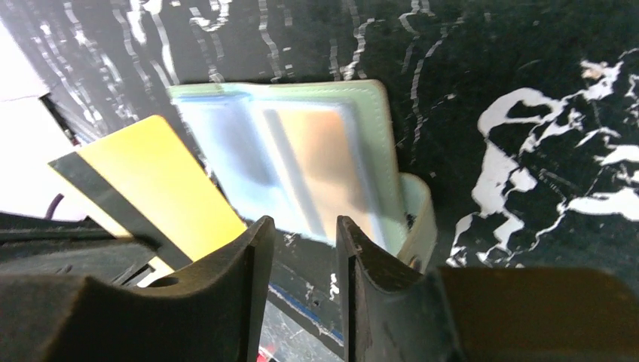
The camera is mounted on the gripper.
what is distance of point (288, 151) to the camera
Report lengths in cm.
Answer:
About 16.5 centimetres.
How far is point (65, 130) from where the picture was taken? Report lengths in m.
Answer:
About 0.559 metres.
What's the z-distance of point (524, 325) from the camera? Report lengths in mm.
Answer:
About 30 millimetres.
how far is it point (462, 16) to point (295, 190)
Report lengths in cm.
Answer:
About 12.0 centimetres.
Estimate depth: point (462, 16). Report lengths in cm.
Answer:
About 8.8 centimetres.
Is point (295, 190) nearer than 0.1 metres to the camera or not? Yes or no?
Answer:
No.
